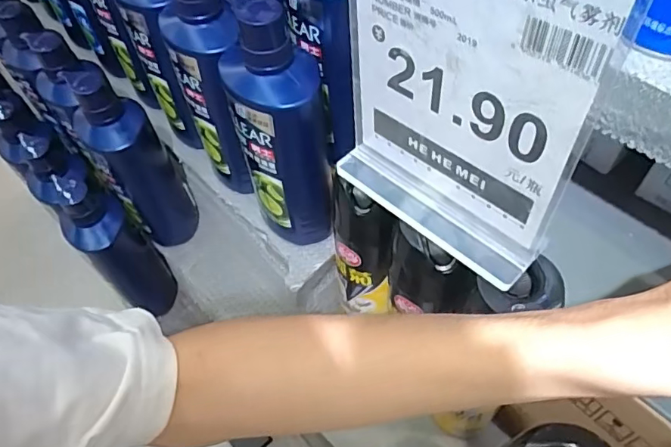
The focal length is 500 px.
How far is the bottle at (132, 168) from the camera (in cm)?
55.2
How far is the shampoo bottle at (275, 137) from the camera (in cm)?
44.4
